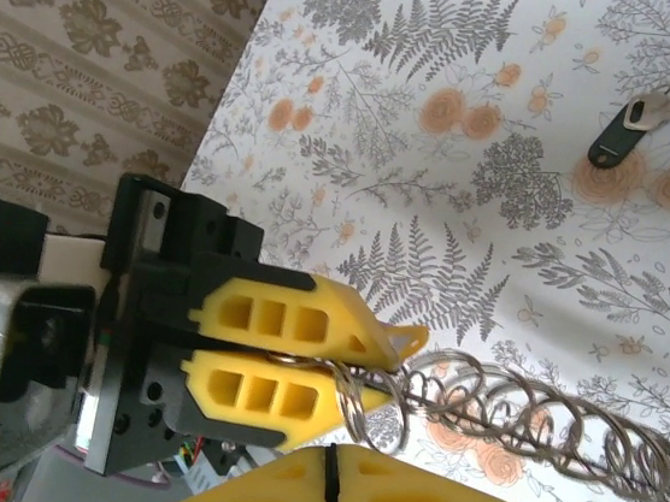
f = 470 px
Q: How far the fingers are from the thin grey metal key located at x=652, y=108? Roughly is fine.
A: 32 centimetres.
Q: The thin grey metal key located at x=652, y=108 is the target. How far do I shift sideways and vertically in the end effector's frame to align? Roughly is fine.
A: 20 centimetres to the right and 5 centimetres up.
